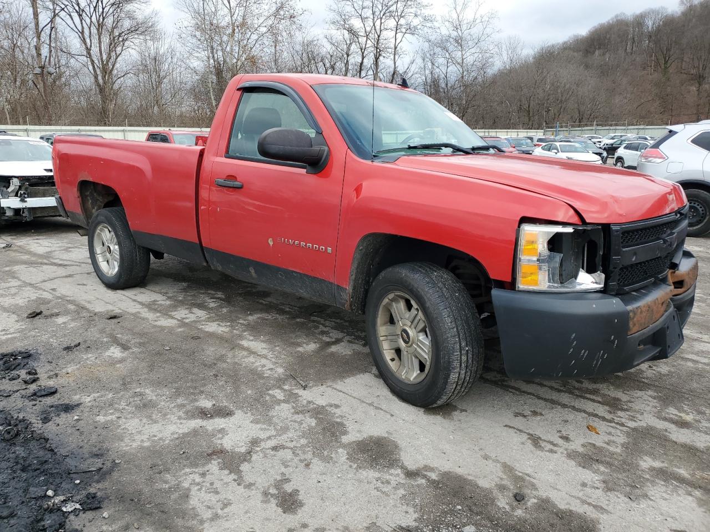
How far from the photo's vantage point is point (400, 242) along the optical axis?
11.4 feet

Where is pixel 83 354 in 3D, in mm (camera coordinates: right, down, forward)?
(-1952, 636, 4016)

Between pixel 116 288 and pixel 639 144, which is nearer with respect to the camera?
pixel 116 288

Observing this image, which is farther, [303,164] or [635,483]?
[303,164]

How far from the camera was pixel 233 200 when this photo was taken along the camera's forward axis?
411 centimetres

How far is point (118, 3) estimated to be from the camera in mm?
39469

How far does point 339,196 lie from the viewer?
343cm

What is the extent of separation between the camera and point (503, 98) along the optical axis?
247 feet

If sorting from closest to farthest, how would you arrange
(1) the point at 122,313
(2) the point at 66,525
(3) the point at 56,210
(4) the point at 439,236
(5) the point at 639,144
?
(2) the point at 66,525 → (4) the point at 439,236 → (1) the point at 122,313 → (3) the point at 56,210 → (5) the point at 639,144

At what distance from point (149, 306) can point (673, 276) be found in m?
4.23

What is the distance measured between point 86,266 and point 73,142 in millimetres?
1684

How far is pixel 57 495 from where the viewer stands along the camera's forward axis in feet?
8.08

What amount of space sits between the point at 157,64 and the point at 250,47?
1482 centimetres

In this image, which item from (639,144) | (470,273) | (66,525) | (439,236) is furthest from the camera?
(639,144)

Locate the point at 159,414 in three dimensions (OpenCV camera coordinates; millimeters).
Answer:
(-1116, 850, 3188)

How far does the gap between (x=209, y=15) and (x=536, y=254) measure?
31.8m

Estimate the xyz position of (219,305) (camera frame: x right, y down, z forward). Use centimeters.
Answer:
(-126, 37, 522)

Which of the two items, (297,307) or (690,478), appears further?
(297,307)

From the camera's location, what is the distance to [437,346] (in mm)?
2977

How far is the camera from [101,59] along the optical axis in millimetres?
39906

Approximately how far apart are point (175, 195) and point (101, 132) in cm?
3066

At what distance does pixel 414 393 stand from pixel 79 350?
2514 mm

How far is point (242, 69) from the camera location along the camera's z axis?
101 ft
